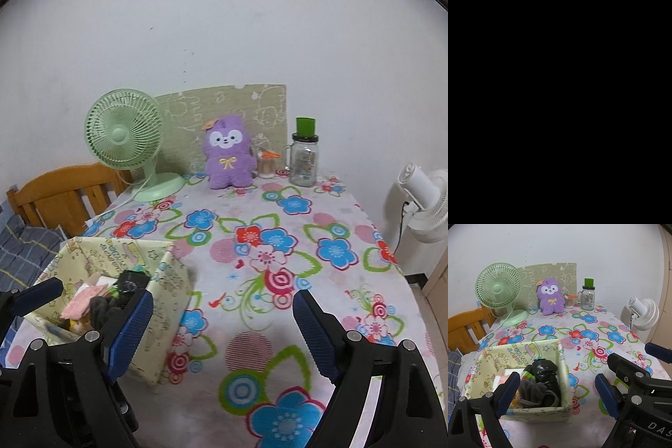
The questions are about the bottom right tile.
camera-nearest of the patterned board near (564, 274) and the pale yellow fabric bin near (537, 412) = The pale yellow fabric bin
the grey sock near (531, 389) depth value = 6 in
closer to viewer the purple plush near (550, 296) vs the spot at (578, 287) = The purple plush near (550, 296)
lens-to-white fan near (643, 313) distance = 24 in
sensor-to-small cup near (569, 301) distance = 24 in
